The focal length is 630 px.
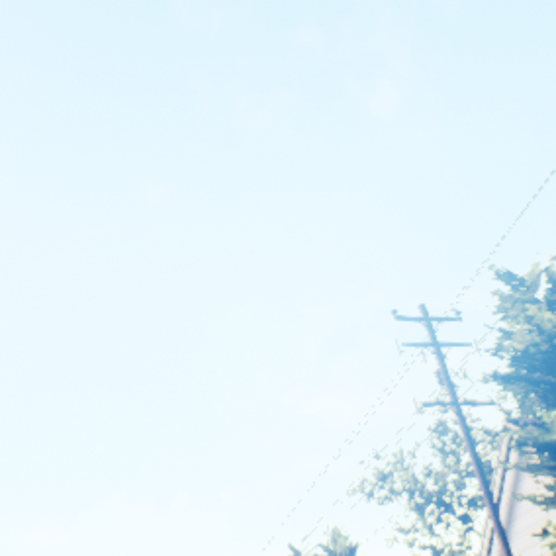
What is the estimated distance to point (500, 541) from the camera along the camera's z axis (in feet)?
44.0

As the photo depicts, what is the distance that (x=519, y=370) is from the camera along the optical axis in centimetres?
1556

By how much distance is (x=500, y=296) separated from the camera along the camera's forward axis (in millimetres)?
16382

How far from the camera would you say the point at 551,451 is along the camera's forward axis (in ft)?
45.9

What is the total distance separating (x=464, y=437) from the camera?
48.8ft
